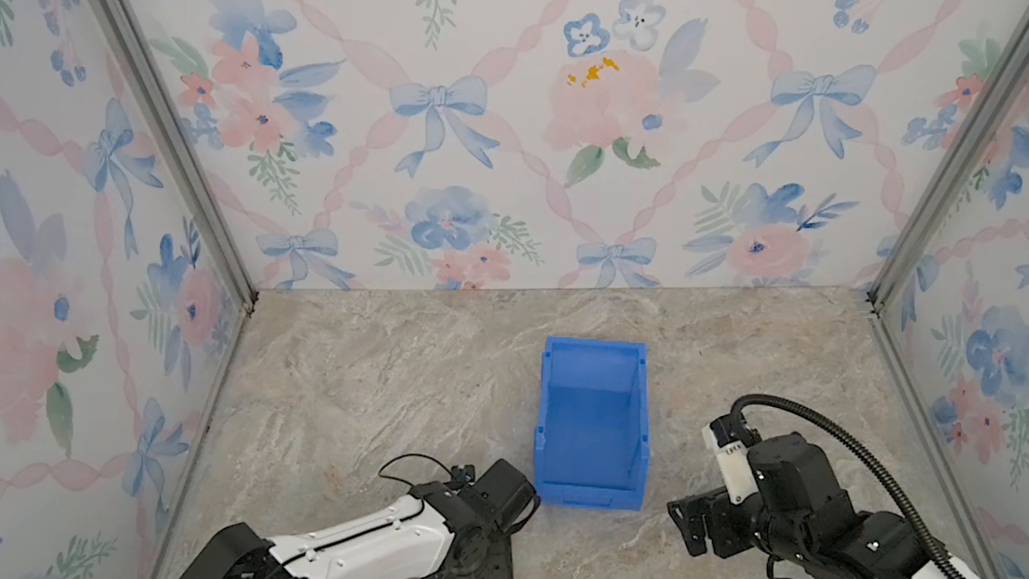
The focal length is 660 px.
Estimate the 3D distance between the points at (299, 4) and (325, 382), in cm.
55.5
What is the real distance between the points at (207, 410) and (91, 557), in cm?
34.2
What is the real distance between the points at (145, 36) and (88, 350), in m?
0.430
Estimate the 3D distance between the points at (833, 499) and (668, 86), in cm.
63.5
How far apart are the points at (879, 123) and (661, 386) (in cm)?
51.2
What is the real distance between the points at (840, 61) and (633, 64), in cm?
28.7
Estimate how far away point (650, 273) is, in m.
1.230
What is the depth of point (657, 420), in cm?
105.5
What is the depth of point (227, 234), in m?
1.147
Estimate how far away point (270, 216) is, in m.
1.124
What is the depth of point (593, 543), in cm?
93.0
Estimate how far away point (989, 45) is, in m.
0.905
